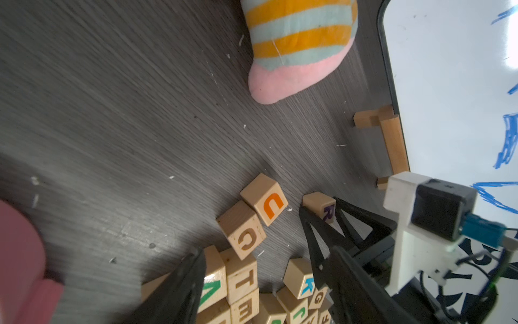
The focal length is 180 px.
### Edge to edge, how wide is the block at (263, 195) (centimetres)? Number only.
4

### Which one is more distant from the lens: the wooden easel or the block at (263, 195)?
wooden easel

